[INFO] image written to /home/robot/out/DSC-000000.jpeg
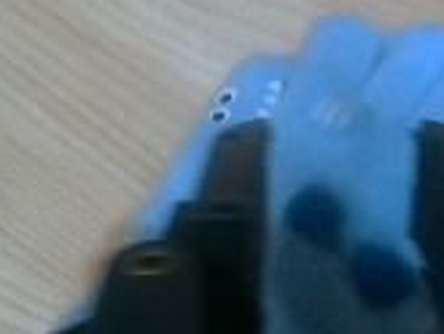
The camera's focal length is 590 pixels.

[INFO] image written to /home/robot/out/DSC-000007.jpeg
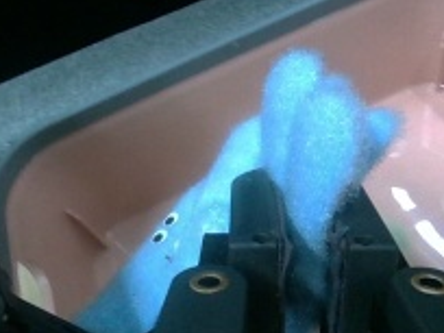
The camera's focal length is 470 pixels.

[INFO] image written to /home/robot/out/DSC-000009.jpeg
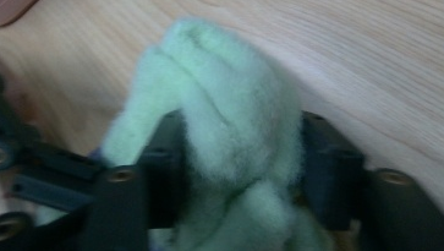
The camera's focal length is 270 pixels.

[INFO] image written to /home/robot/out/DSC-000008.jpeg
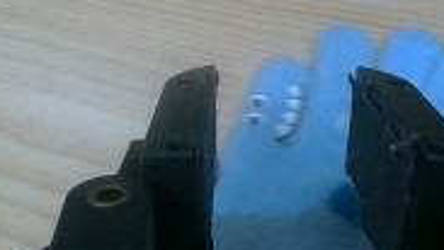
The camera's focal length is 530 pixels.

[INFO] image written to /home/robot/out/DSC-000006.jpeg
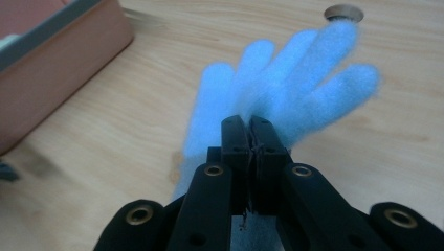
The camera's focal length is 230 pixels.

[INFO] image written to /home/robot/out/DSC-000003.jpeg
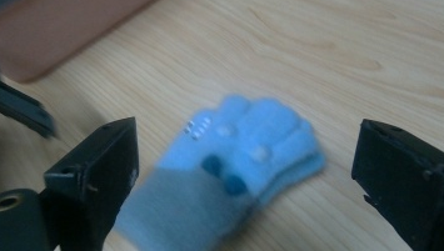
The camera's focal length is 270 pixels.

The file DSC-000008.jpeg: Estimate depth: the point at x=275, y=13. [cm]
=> It's about 19.6 cm away.
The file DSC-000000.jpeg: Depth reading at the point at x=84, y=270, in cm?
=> Roughly 15.4 cm.
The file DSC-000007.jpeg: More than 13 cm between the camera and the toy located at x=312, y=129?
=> no
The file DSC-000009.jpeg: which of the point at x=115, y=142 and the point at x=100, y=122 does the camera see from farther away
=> The point at x=100, y=122 lies farther out.
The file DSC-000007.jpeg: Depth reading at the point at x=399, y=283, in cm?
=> Estimated at 6.8 cm.
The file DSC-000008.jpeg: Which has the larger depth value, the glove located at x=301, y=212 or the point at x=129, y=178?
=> I think the glove located at x=301, y=212.
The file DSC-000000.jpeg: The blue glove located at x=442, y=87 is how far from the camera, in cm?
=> Approximately 13.4 cm.
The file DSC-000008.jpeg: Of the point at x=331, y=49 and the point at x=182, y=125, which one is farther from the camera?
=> The point at x=331, y=49 is more distant.
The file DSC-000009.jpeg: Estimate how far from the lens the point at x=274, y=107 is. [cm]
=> About 8.3 cm.
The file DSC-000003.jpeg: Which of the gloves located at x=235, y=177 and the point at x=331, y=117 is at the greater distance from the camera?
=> That's the point at x=331, y=117.
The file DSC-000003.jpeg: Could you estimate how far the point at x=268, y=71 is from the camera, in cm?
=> It's about 23.5 cm away.
